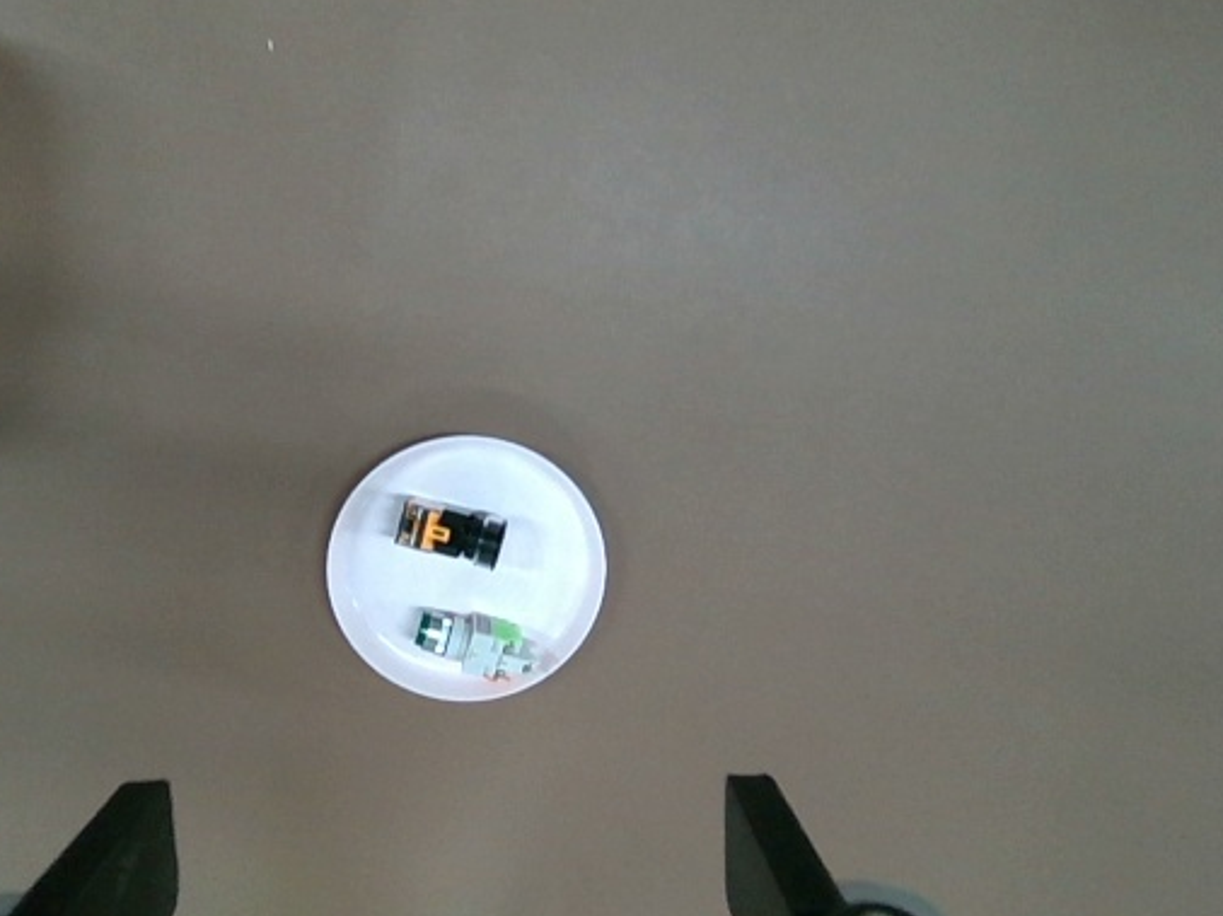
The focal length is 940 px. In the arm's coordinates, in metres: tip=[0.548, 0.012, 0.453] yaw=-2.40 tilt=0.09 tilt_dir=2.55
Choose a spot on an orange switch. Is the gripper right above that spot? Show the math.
Orange switch: pixel (455, 530)
Going straight down, the gripper lands at: (472, 408)
Error right in the image ≈ -0.012 m
Error up in the image ≈ -0.078 m
Image right, in the arm's axes = (cos(yaw), sin(yaw)) = (cos(-2.40), sin(-2.40)) = (-0.737, -0.675)
Image up, in the arm's axes = (-sin(yaw), cos(yaw)) = (0.675, -0.737)
Move = error right · image right + error up · image up = -0.012 · (-0.737, -0.675) + (-0.078) · (0.675, -0.737) = (-0.044, 0.066) m
Target = tip + move = (0.548, 0.012) + (-0.044, 0.066) = (0.504, 0.078) m
Distance to move = √((-0.044)² + 0.066²) = 0.079 m
Lined up (within 0.02 m)? 0.079 ≥ 0.02, so no
